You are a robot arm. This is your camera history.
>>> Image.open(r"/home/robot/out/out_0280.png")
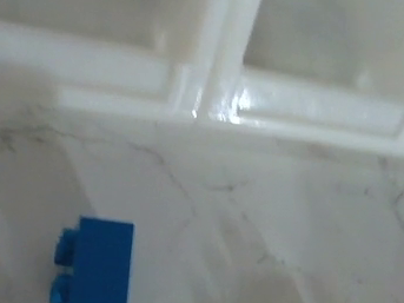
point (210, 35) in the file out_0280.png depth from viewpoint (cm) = 18.5
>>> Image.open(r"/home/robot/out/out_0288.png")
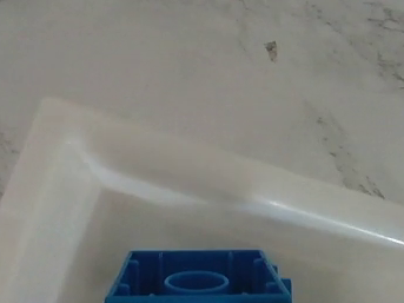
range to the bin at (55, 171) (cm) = 11.2
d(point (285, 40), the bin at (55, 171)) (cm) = 13.5
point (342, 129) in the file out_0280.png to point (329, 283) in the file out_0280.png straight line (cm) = 7.9
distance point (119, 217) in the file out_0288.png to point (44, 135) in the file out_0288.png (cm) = 7.4
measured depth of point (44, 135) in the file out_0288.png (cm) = 11.4
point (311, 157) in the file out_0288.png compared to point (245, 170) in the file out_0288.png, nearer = point (245, 170) in the file out_0288.png
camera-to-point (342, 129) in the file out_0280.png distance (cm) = 22.6
